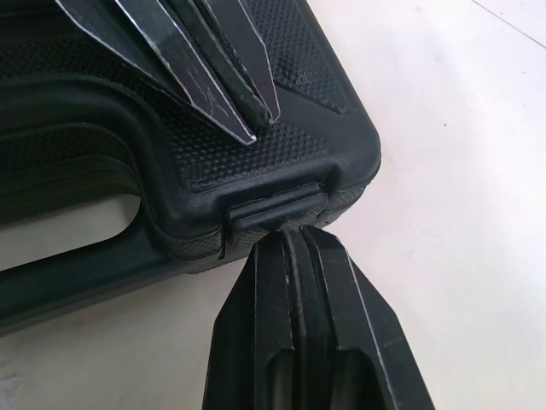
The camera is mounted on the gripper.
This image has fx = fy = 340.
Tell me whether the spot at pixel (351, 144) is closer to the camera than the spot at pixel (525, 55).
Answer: Yes.
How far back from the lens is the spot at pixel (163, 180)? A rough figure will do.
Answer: About 0.08 m.
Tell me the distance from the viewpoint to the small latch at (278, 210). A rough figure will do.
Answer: About 0.09 m.
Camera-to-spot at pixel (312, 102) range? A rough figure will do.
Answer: About 0.10 m.
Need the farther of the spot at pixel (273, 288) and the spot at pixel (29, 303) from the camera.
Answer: The spot at pixel (29, 303).
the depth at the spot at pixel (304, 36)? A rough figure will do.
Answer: About 0.11 m.
